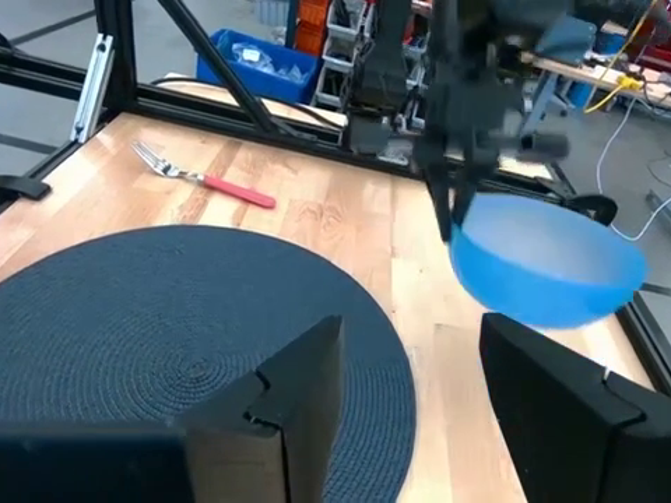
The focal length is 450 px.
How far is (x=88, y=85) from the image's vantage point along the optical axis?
624 millimetres

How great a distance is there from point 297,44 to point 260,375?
2.687m

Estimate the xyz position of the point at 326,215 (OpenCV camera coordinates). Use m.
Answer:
(-0.011, -0.047, 0.596)

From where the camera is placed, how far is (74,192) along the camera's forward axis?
1.757 feet

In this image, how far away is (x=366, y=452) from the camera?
353 mm

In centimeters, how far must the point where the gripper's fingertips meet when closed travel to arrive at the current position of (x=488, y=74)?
28.8

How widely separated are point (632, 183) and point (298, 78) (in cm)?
242.0

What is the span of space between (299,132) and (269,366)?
67.8cm

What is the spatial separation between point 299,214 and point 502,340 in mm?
509

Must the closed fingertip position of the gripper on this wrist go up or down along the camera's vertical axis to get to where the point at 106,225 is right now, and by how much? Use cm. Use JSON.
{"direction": "up", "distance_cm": 4.7}

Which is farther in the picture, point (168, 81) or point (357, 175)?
point (168, 81)

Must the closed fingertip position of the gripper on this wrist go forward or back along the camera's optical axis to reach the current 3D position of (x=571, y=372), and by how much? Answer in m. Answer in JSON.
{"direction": "back", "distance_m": 0.038}

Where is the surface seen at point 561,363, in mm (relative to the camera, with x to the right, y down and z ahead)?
(38, 19, 74)

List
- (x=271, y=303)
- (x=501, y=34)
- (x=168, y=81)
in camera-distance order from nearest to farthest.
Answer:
(x=501, y=34), (x=271, y=303), (x=168, y=81)

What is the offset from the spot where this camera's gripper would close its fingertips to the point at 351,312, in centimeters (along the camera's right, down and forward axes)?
(-0.1, 4.4, 35.8)

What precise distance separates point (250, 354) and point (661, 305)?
2.305 m

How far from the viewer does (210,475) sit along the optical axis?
0.130 ft

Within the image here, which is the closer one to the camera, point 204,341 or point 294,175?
point 204,341

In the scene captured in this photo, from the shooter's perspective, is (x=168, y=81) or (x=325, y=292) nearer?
(x=325, y=292)

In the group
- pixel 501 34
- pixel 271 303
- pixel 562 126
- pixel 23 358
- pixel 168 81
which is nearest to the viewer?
pixel 501 34

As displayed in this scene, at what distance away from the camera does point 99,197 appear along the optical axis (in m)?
0.538

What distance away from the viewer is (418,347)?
1.478 ft

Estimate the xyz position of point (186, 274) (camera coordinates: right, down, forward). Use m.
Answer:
(-0.149, 0.023, 0.466)

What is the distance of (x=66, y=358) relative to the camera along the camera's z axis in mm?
371

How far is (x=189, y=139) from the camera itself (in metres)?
0.675

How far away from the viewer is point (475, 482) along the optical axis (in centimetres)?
35.0

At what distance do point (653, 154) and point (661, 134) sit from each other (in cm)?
67.9
